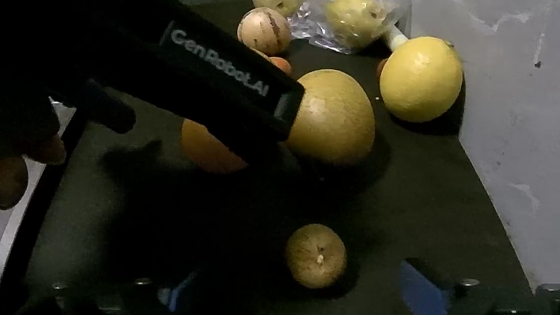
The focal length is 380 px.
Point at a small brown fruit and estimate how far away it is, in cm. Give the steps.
Location: (315, 262)
Opposite edges: (301, 227), (331, 285)
Size in the image = sqrt((331 - 301)^2 + (285 - 227)^2) = 65 px
Physical size: about 2.9 cm
Distance = focal length * physical size / size in the image = 380 * 2.9 / 65 = 17.0 cm
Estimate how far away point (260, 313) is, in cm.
16.2
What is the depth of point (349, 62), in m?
0.337
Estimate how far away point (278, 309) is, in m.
0.163
